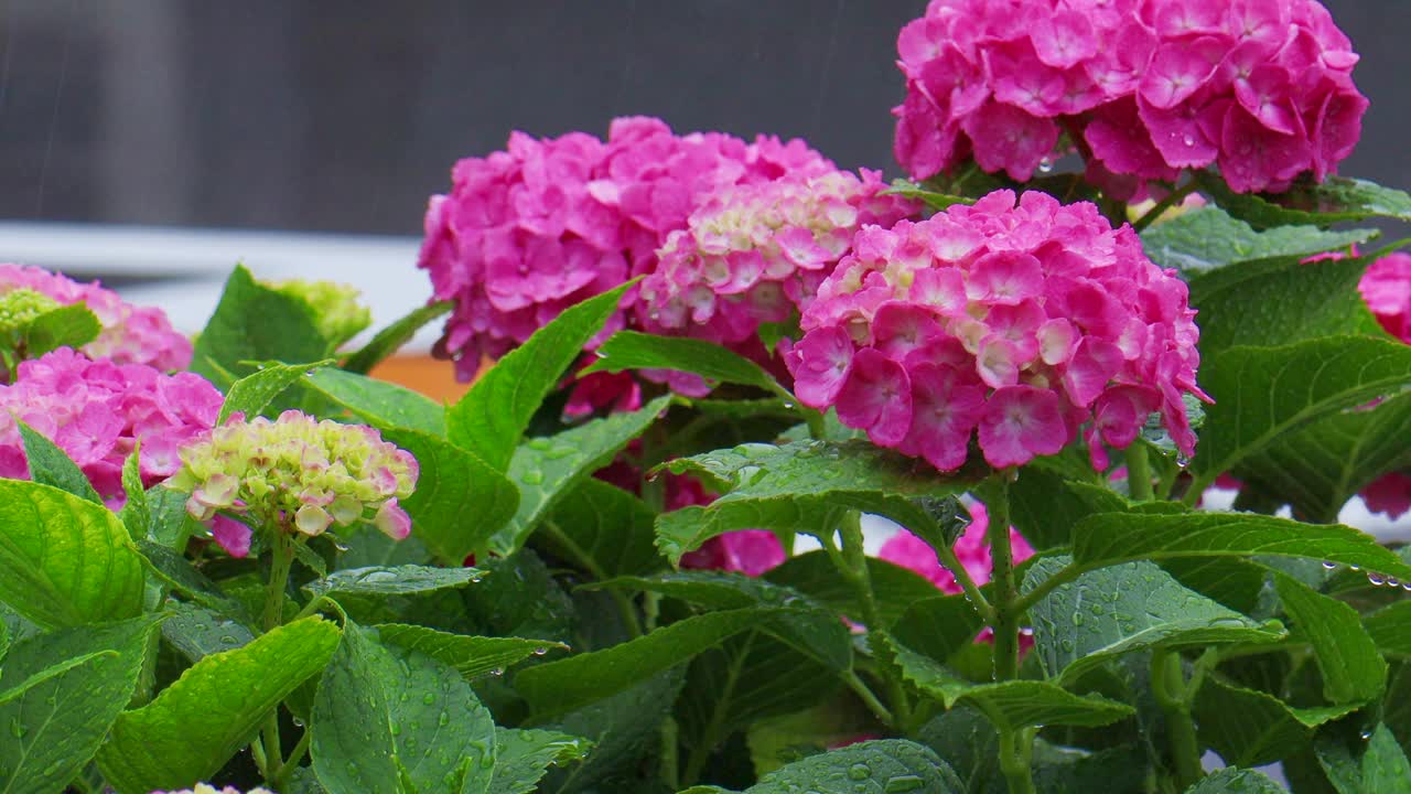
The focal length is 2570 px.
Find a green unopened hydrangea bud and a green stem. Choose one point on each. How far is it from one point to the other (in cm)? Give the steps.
Green unopened hydrangea bud: at (298, 473), depth: about 89.9 cm
Green stem: at (272, 623), depth: about 92.7 cm
Difference across the image: about 5.6 cm
Depth difference = 92.7 - 89.9 = 2.8 cm
Straight-line distance = sqrt(difference across the image^2 + depth difference^2) = sqrt(5.6^2 + 2.8^2) = 6.3 cm
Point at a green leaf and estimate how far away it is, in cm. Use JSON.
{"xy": [800, 492], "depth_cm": 89.2}
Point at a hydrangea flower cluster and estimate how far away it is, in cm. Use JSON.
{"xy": [1001, 335], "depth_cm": 88.5}
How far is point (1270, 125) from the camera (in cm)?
110.3
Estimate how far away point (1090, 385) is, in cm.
89.6
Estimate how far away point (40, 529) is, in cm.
89.0
